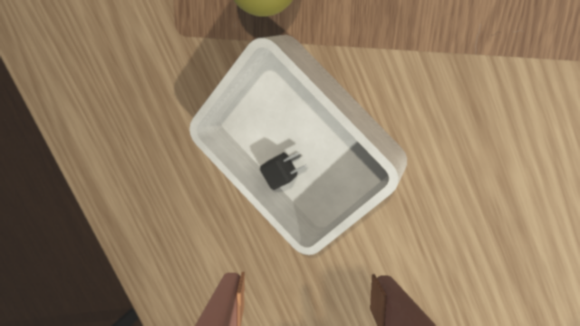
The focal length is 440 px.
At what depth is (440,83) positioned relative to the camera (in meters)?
0.334

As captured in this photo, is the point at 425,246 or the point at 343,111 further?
the point at 425,246

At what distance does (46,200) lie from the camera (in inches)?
70.02

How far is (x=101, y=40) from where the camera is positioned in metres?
0.450

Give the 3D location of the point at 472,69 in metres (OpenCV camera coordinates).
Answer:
(0.135, -0.070, 0.323)

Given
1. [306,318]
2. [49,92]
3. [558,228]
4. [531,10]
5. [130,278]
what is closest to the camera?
[531,10]

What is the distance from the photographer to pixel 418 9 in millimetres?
324

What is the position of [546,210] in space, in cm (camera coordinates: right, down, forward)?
(19.7, 3.6, 33.3)

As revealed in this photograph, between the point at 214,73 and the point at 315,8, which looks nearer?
the point at 315,8

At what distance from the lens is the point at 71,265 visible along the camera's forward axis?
6.081 ft

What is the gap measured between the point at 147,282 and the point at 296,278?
0.685ft

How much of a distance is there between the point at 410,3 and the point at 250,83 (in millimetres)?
152

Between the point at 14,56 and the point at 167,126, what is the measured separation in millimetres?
218

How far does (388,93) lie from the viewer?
0.352 m

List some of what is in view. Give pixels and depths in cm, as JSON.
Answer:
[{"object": "plug", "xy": [279, 170], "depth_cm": 38.3}, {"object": "tray", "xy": [292, 124], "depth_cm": 39.1}]

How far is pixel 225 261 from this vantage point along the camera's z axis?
18.87 inches

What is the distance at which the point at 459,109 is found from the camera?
0.335 meters

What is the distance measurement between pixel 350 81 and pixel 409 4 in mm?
74
